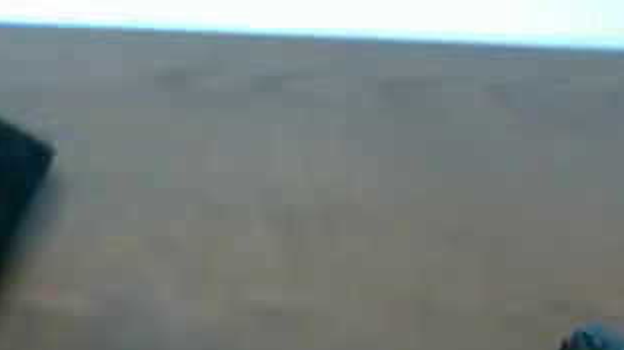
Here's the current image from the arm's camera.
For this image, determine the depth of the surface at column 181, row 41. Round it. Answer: 23 in
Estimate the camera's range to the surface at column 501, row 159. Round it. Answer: 20 in
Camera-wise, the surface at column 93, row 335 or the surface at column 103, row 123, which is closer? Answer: the surface at column 93, row 335
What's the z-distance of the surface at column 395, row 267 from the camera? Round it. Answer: 15 in
